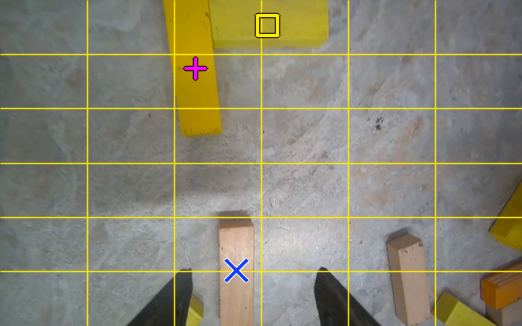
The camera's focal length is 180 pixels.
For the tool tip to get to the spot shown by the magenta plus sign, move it 4.1 centimetres to the left, 9.0 centimetres up and 8.0 centimetres forward.
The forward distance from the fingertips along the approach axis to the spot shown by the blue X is 3.6 centimetres.
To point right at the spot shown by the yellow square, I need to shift 1.0 centimetres to the right and 11.6 centimetres up.
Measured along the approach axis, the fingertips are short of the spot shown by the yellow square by 9.8 centimetres.
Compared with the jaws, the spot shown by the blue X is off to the left.
